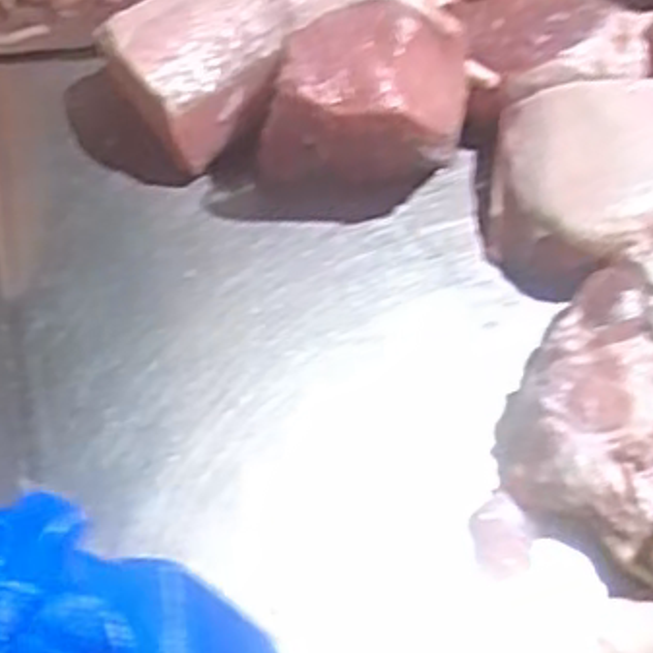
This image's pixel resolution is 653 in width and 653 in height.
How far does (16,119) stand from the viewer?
2.760 feet

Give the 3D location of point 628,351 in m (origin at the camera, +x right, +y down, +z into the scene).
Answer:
(0.167, 0.015, 0.635)

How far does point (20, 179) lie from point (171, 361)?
0.656 ft

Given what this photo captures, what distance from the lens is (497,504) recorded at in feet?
2.00

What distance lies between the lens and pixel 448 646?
558 millimetres

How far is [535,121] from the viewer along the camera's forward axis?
2.380 feet

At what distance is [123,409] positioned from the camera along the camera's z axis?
643mm

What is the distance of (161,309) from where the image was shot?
0.68 metres

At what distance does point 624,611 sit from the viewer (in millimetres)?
571

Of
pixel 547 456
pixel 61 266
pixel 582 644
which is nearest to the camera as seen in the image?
pixel 582 644

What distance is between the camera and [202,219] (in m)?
0.73

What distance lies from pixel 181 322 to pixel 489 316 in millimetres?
189

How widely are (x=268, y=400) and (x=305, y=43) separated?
217mm

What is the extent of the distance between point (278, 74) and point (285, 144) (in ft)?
0.16

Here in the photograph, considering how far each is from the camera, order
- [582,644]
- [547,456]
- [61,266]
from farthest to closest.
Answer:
[61,266] → [547,456] → [582,644]

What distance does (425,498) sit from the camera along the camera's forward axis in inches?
24.47

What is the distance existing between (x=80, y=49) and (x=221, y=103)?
5.55 inches

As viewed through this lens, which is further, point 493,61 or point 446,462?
point 493,61

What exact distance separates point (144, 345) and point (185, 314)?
0.03m

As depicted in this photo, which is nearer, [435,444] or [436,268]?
[435,444]

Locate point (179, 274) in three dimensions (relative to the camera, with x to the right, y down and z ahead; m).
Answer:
(-0.092, -0.033, 0.698)

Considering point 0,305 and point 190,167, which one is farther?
point 190,167

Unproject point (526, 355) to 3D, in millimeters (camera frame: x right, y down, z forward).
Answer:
(121, 18, 691)
